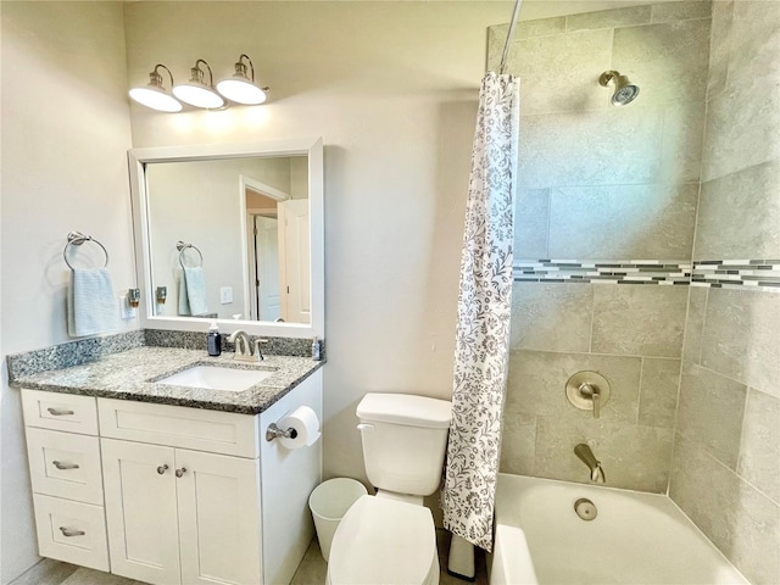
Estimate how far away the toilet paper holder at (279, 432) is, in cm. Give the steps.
Edge pixels: (266, 434), (297, 431)
Real span ≈ 11.7 cm
Apparent span = sqrt((297 - 266)^2 + (434 - 431)^2) = 31 px
Focal length ≈ 320 px
Depth = focal length * real span / apparent span = 320 * 11.7 / 31 = 120.8 cm
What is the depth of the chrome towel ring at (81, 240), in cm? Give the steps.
Edge pixels: (62, 252), (108, 252)
Real span ≈ 20.8 cm
Apparent span = 108 - 62 = 46 px
Depth = focal length * real span / apparent span = 320 * 20.8 / 46 = 144.7 cm
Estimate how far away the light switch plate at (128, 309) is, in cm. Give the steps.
Edge pixels: (126, 294), (126, 320)
Real span ≈ 13.8 cm
Apparent span = 320 - 294 = 26 px
Depth = focal length * real span / apparent span = 320 * 13.8 / 26 = 169.8 cm
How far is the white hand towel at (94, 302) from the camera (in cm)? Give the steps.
Edge pixels: (92, 268), (92, 336)
Real span ≈ 30.6 cm
Apparent span = 336 - 268 = 68 px
Depth = focal length * real span / apparent span = 320 * 30.6 / 68 = 144.0 cm
